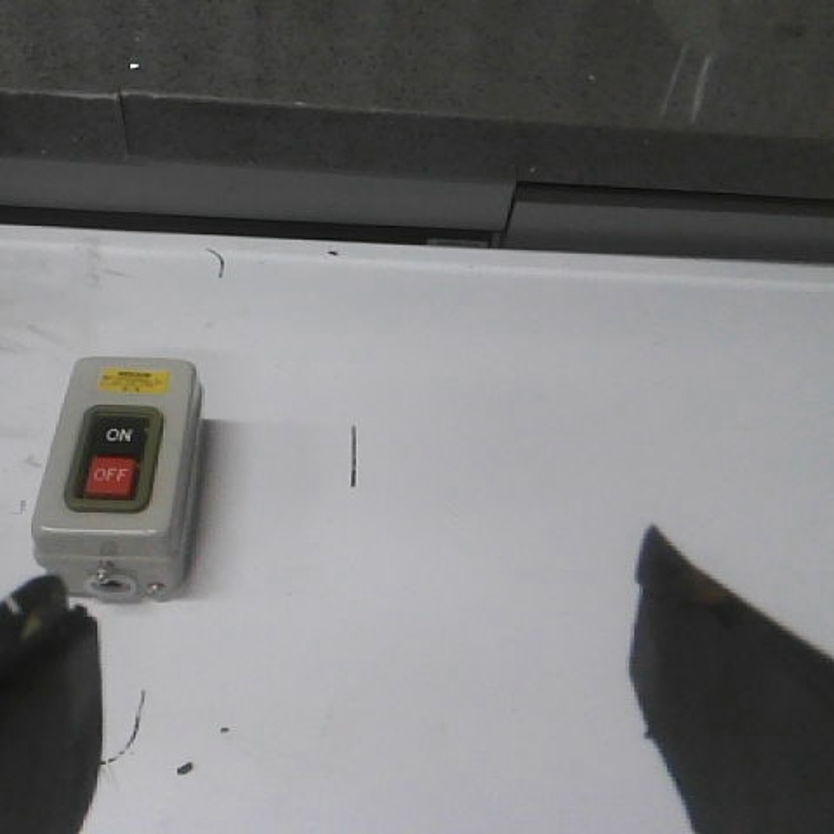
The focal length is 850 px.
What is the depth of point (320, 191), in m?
0.513
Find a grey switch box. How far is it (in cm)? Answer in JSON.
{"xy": [113, 520], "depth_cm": 33.6}
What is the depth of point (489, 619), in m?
0.373
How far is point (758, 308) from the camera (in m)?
0.515
